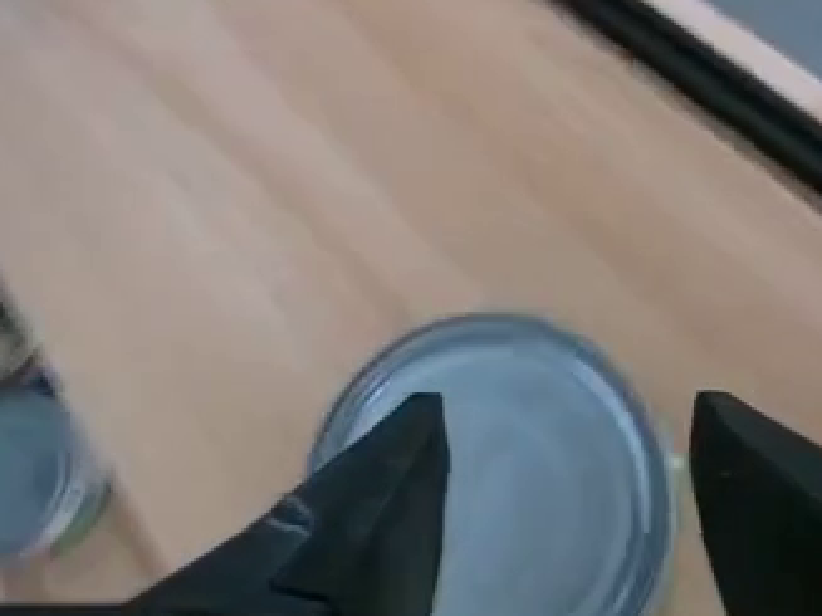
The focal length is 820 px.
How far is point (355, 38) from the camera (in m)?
0.269
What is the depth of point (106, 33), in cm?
30.8
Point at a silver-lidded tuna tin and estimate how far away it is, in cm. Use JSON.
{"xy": [23, 486], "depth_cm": 40.4}
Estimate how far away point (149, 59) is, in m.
0.297
